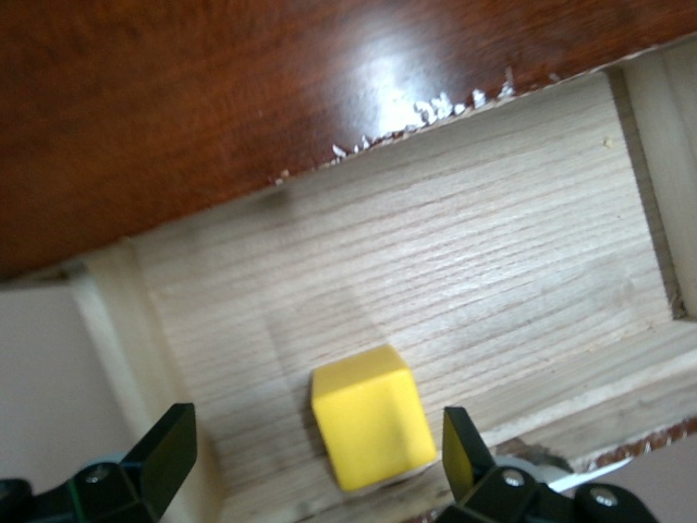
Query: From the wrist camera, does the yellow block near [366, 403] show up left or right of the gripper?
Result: right
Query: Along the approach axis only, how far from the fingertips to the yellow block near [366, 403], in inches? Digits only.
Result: 1.5
